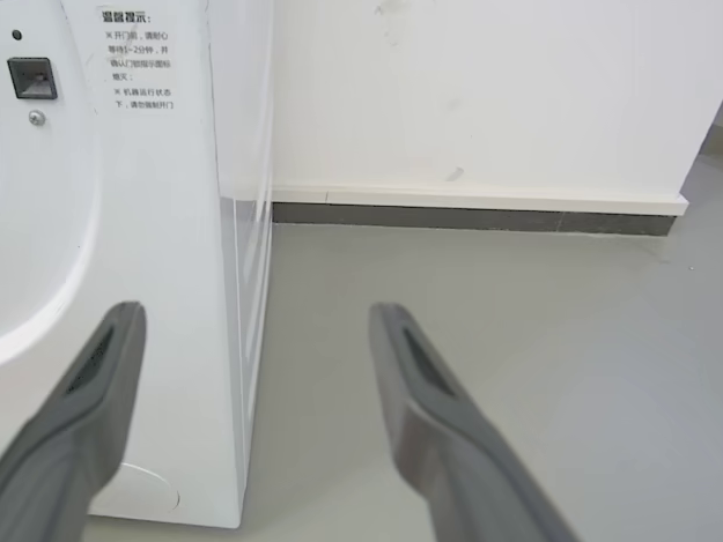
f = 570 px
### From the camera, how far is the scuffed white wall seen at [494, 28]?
86.4cm

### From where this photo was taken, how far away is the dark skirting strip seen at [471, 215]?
105.5cm

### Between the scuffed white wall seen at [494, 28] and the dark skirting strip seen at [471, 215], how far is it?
31.2cm

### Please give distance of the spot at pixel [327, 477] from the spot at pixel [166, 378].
31.0cm

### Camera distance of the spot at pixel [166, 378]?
40.9cm

